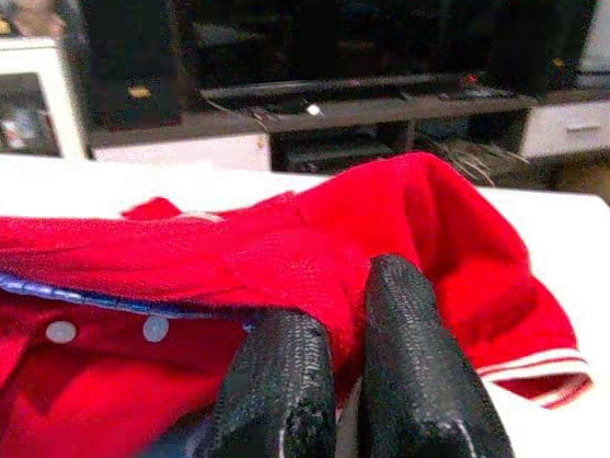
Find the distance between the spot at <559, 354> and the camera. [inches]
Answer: ~4.4 inches
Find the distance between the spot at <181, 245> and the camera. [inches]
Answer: ~3.4 inches
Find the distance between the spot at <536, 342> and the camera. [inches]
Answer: ~4.5 inches
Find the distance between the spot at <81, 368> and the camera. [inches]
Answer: ~4.3 inches
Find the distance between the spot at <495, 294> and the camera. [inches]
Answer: ~4.5 inches
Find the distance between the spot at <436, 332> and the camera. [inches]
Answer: ~2.6 inches
